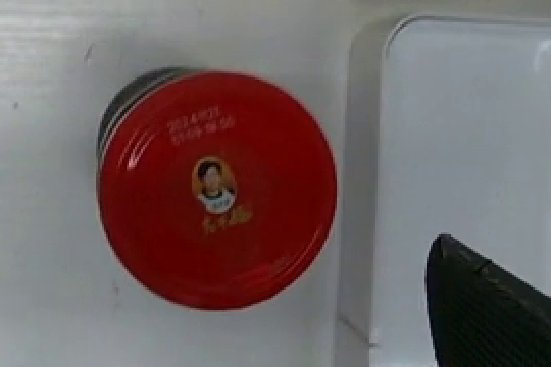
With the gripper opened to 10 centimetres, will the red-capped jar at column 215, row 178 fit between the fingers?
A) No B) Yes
B)

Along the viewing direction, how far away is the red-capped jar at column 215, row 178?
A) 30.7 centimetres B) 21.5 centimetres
B)

